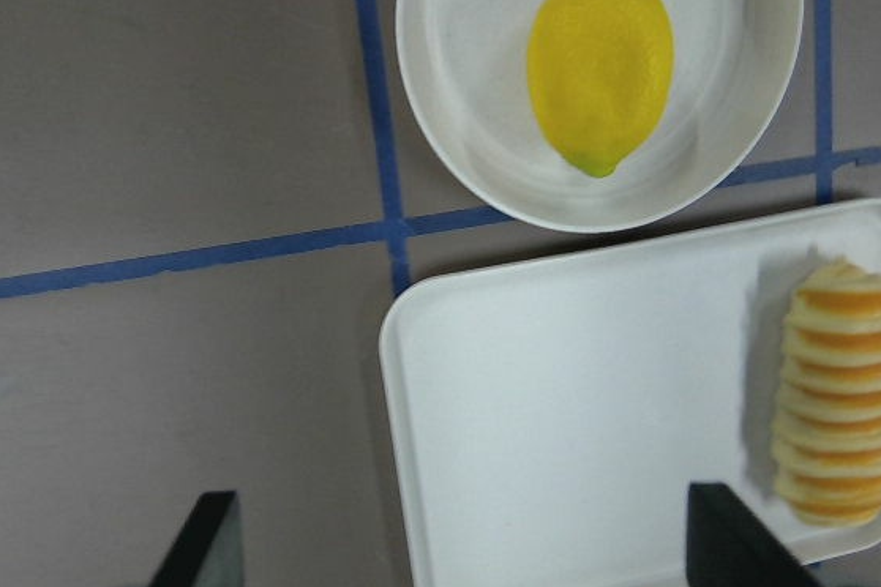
Operator: I'm curious how wide the lemon is. In mm, please. Just the number.
Robot: 69
Operator: Looking at this photo, what's the depth of the lemon in mm? Just the number.
Robot: 305
